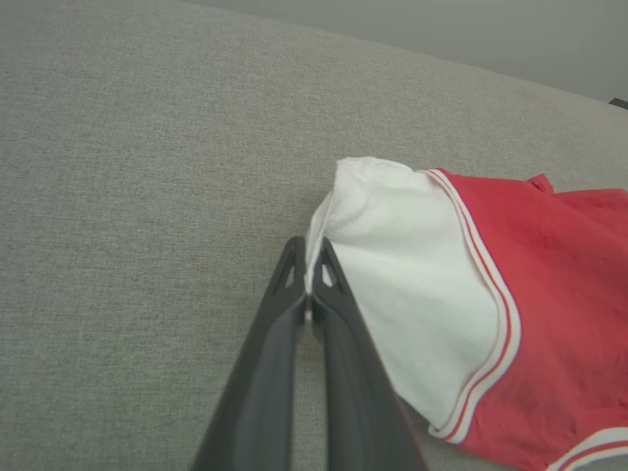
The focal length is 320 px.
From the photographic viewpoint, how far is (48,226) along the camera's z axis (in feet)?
0.530

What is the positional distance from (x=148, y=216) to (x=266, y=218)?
0.226 feet

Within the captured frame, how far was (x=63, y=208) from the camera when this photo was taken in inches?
6.59

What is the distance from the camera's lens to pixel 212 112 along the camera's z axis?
0.227 meters

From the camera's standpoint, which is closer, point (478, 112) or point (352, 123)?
point (352, 123)

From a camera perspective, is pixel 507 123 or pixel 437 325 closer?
pixel 437 325

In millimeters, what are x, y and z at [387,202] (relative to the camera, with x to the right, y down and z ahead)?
(35, -16, 156)

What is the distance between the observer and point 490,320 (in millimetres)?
147

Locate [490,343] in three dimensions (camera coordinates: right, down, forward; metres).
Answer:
(0.079, 0.048, 0.147)

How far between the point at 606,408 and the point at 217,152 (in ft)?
0.971

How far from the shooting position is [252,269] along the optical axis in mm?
183

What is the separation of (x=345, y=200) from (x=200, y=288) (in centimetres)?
9.1

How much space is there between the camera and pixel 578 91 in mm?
667

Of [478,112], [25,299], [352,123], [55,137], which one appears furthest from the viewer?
[478,112]

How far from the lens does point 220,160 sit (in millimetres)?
209

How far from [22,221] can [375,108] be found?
10.46 inches

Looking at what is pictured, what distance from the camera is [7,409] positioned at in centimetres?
12.8

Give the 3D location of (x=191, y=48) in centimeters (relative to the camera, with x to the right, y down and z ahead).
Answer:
(-10.4, -15.9, 25.9)

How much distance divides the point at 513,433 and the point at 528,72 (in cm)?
69.7

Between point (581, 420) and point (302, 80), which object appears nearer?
point (581, 420)

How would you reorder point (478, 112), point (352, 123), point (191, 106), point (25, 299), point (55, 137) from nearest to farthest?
1. point (25, 299)
2. point (55, 137)
3. point (191, 106)
4. point (352, 123)
5. point (478, 112)

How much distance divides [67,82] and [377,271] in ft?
0.806

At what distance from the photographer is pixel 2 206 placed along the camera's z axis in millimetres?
159
